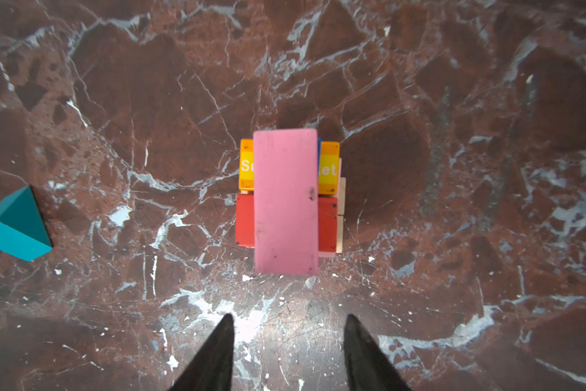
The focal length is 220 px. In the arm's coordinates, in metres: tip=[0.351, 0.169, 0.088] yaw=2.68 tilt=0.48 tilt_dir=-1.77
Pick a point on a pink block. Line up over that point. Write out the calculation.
Pink block: pixel (284, 149)
Going straight down, the gripper lands at: (298, 265)
Gap right in the image ~ 0.000 m
Gap up in the image ~ 0.070 m
Image right, in the arm's axes = (cos(yaw), sin(yaw)) = (cos(2.68), sin(2.68)) = (-0.895, 0.445)
Image up, in the arm's axes = (-sin(yaw), cos(yaw)) = (-0.445, -0.895)
Move = gap right * image right + gap up * image up = 0.000 * (-0.895, 0.445) + 0.070 * (-0.445, -0.895) = (-0.031, -0.063) m
Goal = tip + move = (0.351, 0.169) + (-0.031, -0.063) = (0.320, 0.106) m
Length of the move = sqrt((-0.031)**2 + (-0.063)**2) = 0.070 m
Lined up before the move (within 0.02 m)? 0.070 >= 0.02, so no
